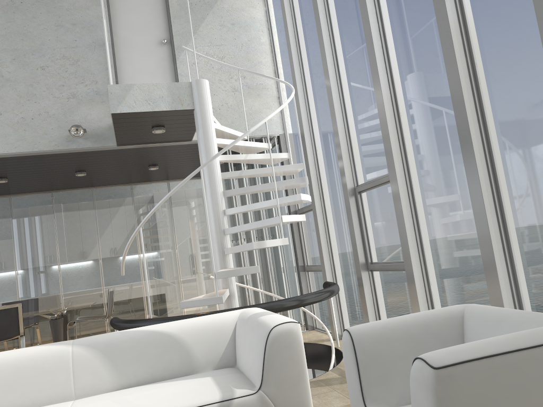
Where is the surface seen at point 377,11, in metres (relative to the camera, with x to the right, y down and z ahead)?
(0.89, -1.62, 3.95)

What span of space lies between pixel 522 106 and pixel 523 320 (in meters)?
1.40

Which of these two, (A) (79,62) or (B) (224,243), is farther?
(A) (79,62)

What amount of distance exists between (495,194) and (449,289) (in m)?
0.90

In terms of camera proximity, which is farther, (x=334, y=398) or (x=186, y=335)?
(x=334, y=398)

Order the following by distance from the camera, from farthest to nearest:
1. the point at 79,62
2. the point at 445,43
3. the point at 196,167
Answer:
the point at 196,167
the point at 79,62
the point at 445,43

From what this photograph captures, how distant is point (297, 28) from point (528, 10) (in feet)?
11.7

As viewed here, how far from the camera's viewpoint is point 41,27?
587 cm

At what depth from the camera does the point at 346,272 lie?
5177mm

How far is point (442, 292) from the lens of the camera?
3.57m

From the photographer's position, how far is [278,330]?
2.58 metres

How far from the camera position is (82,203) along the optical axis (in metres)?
8.32

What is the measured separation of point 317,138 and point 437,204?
90.1 inches

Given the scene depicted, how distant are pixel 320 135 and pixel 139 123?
2042 mm

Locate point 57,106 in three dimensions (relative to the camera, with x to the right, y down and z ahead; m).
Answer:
(-2.63, -1.19, 5.79)

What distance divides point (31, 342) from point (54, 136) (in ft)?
13.1

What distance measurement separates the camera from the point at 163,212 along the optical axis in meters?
8.67

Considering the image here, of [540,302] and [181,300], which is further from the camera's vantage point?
[181,300]

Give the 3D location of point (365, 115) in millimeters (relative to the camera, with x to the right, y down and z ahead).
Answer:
(877, -827, 4404)

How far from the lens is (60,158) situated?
613 centimetres

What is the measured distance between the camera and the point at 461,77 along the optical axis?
2.97 m

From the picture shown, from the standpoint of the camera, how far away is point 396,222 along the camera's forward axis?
409 cm

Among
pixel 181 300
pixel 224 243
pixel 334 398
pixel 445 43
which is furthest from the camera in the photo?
pixel 181 300
